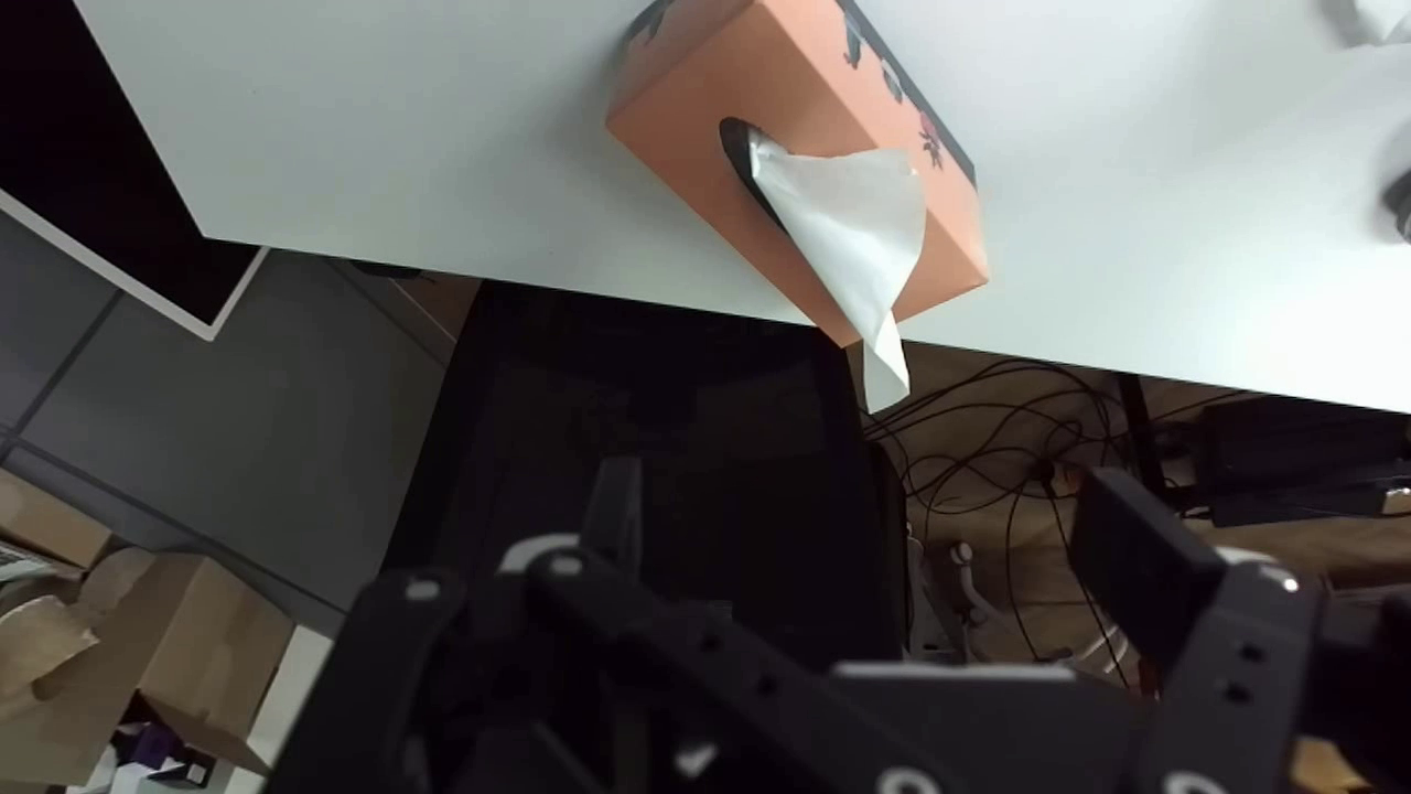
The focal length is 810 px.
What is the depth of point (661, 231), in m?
0.681
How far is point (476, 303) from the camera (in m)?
0.914
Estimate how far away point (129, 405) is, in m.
1.246
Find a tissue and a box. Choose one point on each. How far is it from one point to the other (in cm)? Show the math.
Tissue: at (844, 200), depth ≈ 42.2 cm
Box: at (781, 64), depth ≈ 41.0 cm
Difference across the image ≈ 7.4 cm
Depth difference = 42.2 − 41.0 = 1.2 cm
Straight-line distance = √(difference across the image² + depth difference²) = √(7.4² + 1.2²) = 7.5 cm
